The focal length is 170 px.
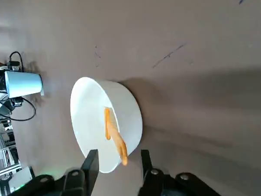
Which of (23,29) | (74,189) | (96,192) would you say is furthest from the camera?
(23,29)

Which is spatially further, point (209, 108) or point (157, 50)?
point (157, 50)

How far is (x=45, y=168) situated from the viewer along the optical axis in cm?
66.5

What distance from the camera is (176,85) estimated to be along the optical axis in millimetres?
163

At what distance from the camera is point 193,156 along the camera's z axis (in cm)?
16.2

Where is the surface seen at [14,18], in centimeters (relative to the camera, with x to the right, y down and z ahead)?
(-45.3, -31.1, 64.5)

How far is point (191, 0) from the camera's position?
5.48 inches

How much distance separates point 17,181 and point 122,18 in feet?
3.385

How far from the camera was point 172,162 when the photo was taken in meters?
0.183

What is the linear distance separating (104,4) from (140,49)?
91mm

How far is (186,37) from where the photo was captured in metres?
0.148

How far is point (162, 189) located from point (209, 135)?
0.265 feet

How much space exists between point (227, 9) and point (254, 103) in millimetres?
71

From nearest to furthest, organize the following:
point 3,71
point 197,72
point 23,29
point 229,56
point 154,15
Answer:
1. point 229,56
2. point 197,72
3. point 154,15
4. point 3,71
5. point 23,29

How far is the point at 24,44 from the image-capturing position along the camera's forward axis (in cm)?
59.4

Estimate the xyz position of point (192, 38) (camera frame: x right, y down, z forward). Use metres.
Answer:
(0.054, -0.051, 0.144)

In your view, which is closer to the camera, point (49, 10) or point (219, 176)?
point (219, 176)

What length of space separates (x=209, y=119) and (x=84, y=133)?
6.92 inches

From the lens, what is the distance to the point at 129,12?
19.3 cm

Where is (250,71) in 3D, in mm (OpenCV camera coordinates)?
(84, -19, 118)

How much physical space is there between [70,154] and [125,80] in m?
0.300

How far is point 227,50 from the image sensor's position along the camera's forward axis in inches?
4.93

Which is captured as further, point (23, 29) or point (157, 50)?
point (23, 29)
